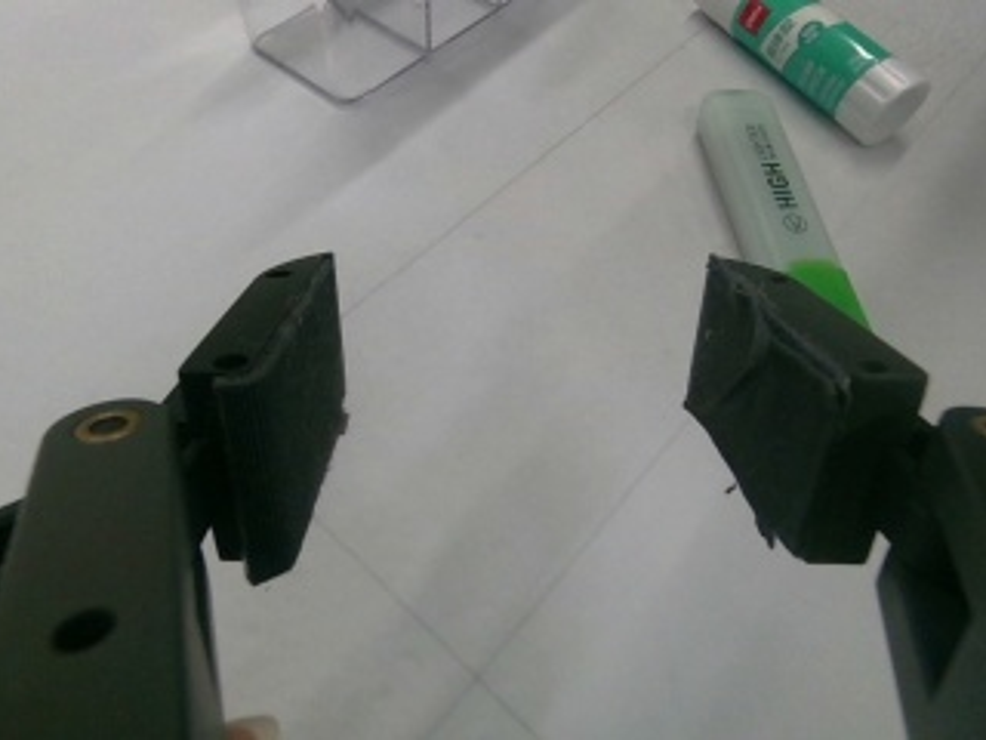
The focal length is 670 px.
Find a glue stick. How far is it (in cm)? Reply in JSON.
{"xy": [811, 47], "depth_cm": 23.2}
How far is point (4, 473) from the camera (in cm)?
16.6
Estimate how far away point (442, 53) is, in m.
0.26
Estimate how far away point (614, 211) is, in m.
0.22
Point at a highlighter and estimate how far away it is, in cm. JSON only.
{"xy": [774, 198], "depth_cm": 20.1}
